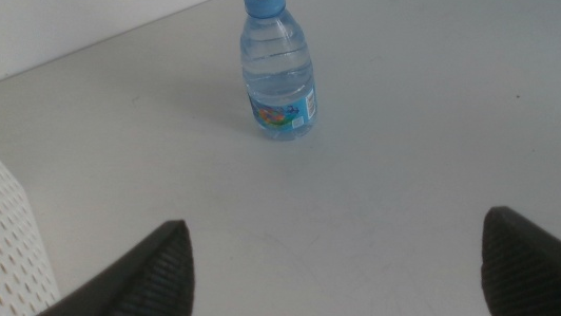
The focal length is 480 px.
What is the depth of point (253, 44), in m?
0.394
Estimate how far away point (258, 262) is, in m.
0.403
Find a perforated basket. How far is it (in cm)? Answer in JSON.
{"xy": [23, 289], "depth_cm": 34.7}
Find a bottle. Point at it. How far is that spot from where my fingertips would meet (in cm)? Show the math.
Where the fingertips would meet: pixel (342, 250), depth: about 11.9 cm
Bottle: pixel (274, 48), depth: about 39.9 cm
Forward = object depth - fingertip depth = 39.9 - 11.9 = 28.0 cm
Right of the fingertips: about -4.7 cm
Down from the fingertips: about -9.6 cm
Distance = sqrt(forward^2 + right^2 + down^2) = sqrt(28.0^2 + (-4.7)^2 + (-9.6)^2) = 30.0 cm
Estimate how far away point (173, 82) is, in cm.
54.6
